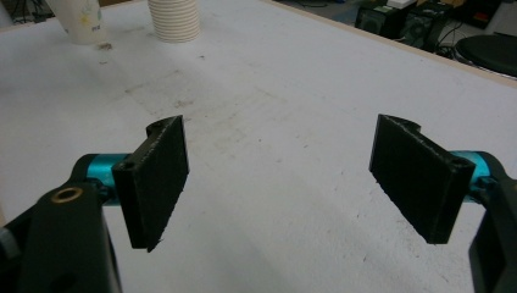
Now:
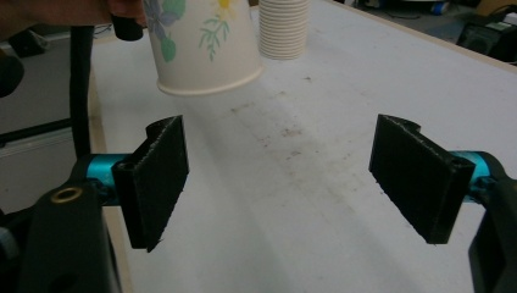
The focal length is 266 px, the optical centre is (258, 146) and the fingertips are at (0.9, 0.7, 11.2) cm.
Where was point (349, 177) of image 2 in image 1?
[239, 133]
